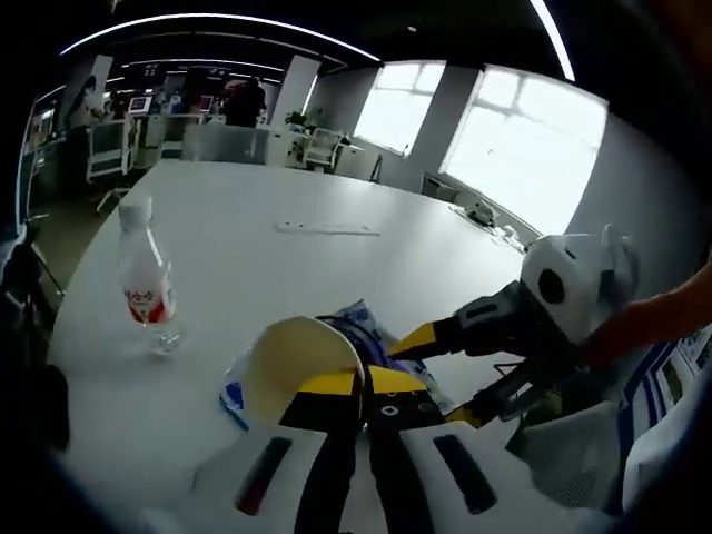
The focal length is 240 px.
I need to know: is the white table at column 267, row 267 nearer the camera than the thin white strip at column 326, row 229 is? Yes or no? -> yes
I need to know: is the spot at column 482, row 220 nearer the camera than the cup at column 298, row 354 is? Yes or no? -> no
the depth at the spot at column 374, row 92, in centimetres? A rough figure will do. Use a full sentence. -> Along the camera's viewing axis, the spot at column 374, row 92 is 375 centimetres out.
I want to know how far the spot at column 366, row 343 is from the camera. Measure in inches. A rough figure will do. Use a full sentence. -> The range from the camera to the spot at column 366, row 343 is 11 inches.
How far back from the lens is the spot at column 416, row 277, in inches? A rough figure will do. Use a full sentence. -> The spot at column 416, row 277 is at a depth of 21 inches.
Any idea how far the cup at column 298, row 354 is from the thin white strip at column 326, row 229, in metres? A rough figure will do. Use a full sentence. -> Going straight from the cup at column 298, row 354 to the thin white strip at column 326, row 229 covers 0.49 metres.
